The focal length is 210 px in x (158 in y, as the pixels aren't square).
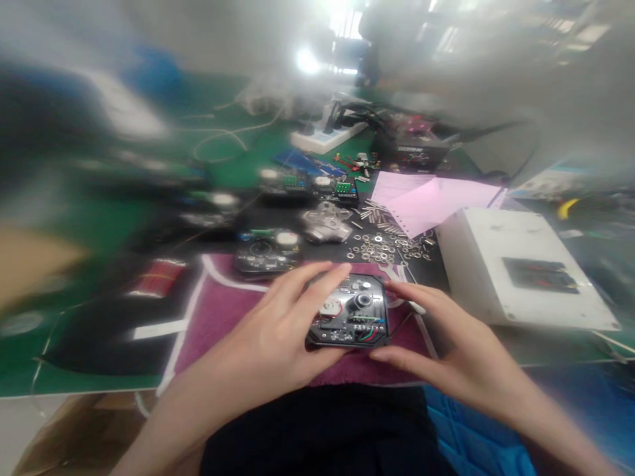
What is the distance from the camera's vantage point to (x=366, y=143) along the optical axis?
0.612m

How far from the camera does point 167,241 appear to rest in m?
0.297

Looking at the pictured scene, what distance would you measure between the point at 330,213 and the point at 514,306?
0.811 feet

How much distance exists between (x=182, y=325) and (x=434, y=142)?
576 millimetres

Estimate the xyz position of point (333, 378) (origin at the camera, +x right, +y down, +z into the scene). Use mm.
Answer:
(17, 195, 216)

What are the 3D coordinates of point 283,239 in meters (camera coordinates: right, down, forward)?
(-0.041, 0.002, 0.253)

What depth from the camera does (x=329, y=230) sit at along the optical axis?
1.013 feet

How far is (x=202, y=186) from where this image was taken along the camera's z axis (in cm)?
32.5

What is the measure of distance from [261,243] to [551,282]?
334 mm

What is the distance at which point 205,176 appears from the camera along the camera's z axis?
0.348m

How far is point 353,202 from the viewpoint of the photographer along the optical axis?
34.7cm

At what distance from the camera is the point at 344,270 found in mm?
197

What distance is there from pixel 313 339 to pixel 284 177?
0.293 metres

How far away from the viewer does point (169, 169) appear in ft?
1.094

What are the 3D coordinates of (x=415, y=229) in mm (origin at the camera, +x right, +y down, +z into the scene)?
(167, -18, 349)

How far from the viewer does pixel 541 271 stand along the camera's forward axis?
228 millimetres

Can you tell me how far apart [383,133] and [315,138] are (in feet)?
0.497

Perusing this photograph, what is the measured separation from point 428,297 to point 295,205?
1.147 ft
